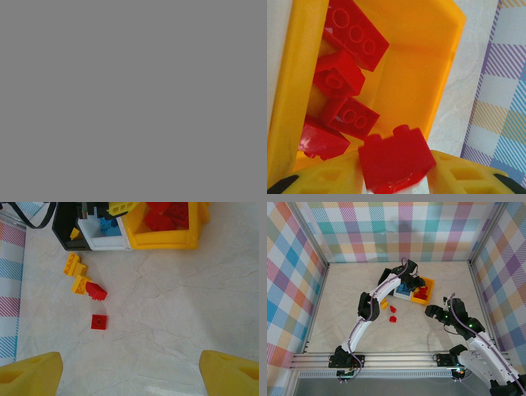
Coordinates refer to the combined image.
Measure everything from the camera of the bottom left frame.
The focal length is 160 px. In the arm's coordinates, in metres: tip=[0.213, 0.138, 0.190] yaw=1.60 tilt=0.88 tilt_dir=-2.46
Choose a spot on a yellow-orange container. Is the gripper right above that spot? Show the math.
Yellow-orange container: pixel (162, 241)
Where the gripper would land: (201, 342)
Error right in the image ≈ -0.034 m
Error up in the image ≈ 0.157 m
Image right, in the arm's axes = (cos(yaw), sin(yaw)) = (cos(1.60), sin(1.60)) = (-0.029, 1.000)
Image up, in the arm's axes = (-sin(yaw), cos(yaw)) = (-1.000, -0.029)
Move = error right × image right + error up × image up = -0.034 × (-0.029, 1.000) + 0.157 × (-1.000, -0.029) = (-0.156, -0.039) m
Goal = tip + move = (0.213, 0.138) + (-0.156, -0.039) = (0.057, 0.099) m
Length of the move = √((-0.156)² + (-0.039)²) = 0.161 m
Lined up (within 0.02 m)? 0.161 ≥ 0.02, so no
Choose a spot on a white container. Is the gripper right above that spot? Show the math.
White container: pixel (103, 242)
Where the gripper would land: (201, 342)
Error right in the image ≈ -0.164 m
Error up in the image ≈ 0.202 m
Image right, in the arm's axes = (cos(yaw), sin(yaw)) = (cos(1.60), sin(1.60)) = (-0.029, 1.000)
Image up, in the arm's axes = (-sin(yaw), cos(yaw)) = (-1.000, -0.029)
Move = error right × image right + error up × image up = -0.164 × (-0.029, 1.000) + 0.202 × (-1.000, -0.029) = (-0.197, -0.170) m
Goal = tip + move = (0.213, 0.138) + (-0.197, -0.170) = (0.016, -0.032) m
Length of the move = √((-0.197)² + (-0.170)²) = 0.260 m
Lined up (within 0.02 m)? 0.260 ≥ 0.02, so no
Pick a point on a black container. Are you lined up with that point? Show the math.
Black container: pixel (64, 230)
Where the gripper would land: (201, 342)
Error right in the image ≈ -0.304 m
Error up in the image ≈ 0.288 m
Image right, in the arm's axes = (cos(yaw), sin(yaw)) = (cos(1.60), sin(1.60)) = (-0.029, 1.000)
Image up, in the arm's axes = (-sin(yaw), cos(yaw)) = (-1.000, -0.029)
Move = error right × image right + error up × image up = -0.304 × (-0.029, 1.000) + 0.288 × (-1.000, -0.029) = (-0.279, -0.312) m
Goal = tip + move = (0.213, 0.138) + (-0.279, -0.312) = (-0.066, -0.174) m
Length of the move = √((-0.279)² + (-0.312)²) = 0.419 m
Lined up (within 0.02 m)? 0.419 ≥ 0.02, so no
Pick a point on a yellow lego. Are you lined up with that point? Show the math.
Yellow lego: pixel (75, 234)
Where the gripper would land: (201, 342)
Error right in the image ≈ -0.277 m
Error up in the image ≈ 0.272 m
Image right, in the arm's axes = (cos(yaw), sin(yaw)) = (cos(1.60), sin(1.60)) = (-0.029, 1.000)
Image up, in the arm's axes = (-sin(yaw), cos(yaw)) = (-1.000, -0.029)
Move = error right × image right + error up × image up = -0.277 × (-0.029, 1.000) + 0.272 × (-1.000, -0.029) = (-0.264, -0.285) m
Goal = tip + move = (0.213, 0.138) + (-0.264, -0.285) = (-0.051, -0.147) m
Length of the move = √((-0.264)² + (-0.285)²) = 0.388 m
Lined up (within 0.02 m)? 0.388 ≥ 0.02, so no
